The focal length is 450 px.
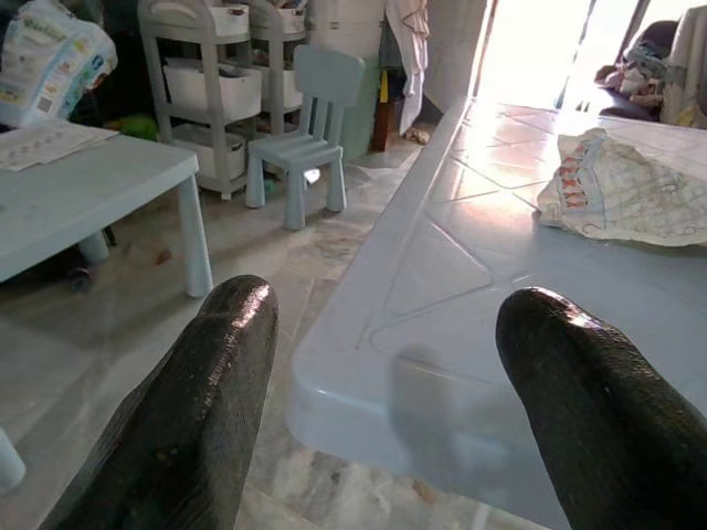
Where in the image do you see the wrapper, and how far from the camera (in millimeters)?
(631,182), 347 millimeters

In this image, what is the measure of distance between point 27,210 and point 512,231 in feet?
2.997

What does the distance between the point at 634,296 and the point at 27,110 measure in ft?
5.006

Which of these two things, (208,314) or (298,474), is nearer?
(208,314)

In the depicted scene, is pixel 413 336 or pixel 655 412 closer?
pixel 655 412

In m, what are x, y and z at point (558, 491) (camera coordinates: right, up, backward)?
(0.035, -0.040, -0.078)

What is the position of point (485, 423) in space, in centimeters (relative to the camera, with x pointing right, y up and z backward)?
(5.3, -6.7, -18.7)

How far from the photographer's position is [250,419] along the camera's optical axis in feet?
0.261

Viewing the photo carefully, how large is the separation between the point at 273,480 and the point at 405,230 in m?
0.773

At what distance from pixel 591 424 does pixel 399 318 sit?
0.172m

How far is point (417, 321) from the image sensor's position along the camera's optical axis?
0.780 ft

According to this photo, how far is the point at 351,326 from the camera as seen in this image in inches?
9.06

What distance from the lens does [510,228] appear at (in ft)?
1.140

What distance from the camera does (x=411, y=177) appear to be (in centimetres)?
42.3

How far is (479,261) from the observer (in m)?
0.300

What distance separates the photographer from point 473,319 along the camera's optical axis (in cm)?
24.5

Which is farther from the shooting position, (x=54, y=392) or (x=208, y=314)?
(x=54, y=392)

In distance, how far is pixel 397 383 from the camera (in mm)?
200
